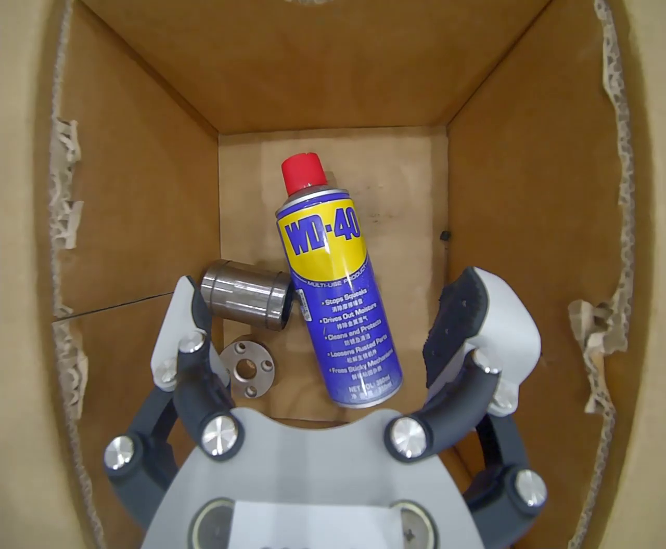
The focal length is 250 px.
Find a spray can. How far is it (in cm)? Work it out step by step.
Pixel: (336, 291)
Edges: (296, 291), (372, 270)
Apparent span = sqrt((372 - 296)^2 + (291 - 270)^2) = 79 px
Real span: about 6.0 cm
Depth = focal length * real span / apparent span = 250 * 6.0 / 79 = 19.0 cm
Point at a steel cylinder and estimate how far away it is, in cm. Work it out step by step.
Pixel: (245, 302)
Edges: (239, 322), (252, 266)
Apparent span = sqrt((252 - 239)^2 + (322 - 266)^2) = 57 px
Real span: about 4.9 cm
Depth = focal length * real span / apparent span = 250 * 4.9 / 57 = 21.5 cm
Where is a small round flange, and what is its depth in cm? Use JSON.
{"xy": [249, 366], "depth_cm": 24.0}
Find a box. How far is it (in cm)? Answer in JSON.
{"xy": [334, 63], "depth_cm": 14.8}
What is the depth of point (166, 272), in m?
0.173
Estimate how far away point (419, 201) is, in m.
0.231
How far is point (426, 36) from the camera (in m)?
0.125
